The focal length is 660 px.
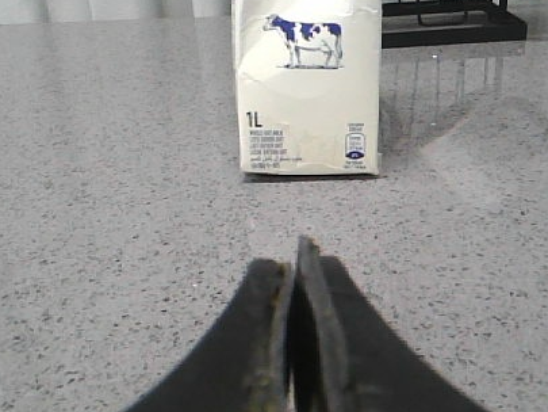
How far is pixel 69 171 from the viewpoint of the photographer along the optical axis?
0.391 meters

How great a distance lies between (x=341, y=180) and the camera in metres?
0.357

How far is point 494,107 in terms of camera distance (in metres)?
0.442

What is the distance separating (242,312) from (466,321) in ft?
0.562

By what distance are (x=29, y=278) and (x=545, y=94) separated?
1.175 ft

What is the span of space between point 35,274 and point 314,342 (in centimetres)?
22.7

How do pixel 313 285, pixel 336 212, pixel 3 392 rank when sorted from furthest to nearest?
pixel 336 212, pixel 3 392, pixel 313 285

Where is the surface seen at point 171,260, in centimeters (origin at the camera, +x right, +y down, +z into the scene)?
(-4.5, 2.4, 29.8)

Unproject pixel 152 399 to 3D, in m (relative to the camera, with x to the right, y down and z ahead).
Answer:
(-0.013, 0.021, 0.074)

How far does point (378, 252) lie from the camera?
0.959ft

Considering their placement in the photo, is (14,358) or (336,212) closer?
(14,358)

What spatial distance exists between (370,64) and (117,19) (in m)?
0.518

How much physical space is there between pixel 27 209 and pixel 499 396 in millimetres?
248

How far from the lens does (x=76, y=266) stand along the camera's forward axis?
0.982 ft

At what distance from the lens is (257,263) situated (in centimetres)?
11.6

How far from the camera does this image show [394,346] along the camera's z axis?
87mm

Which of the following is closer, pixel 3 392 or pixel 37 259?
pixel 3 392

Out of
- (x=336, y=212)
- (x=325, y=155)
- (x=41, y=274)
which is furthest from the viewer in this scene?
(x=325, y=155)

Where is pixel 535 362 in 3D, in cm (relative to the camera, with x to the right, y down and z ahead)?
(8.8, 5.2, 22.7)

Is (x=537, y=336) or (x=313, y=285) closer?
(x=313, y=285)

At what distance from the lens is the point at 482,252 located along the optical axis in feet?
0.940

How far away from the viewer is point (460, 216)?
31.6 centimetres
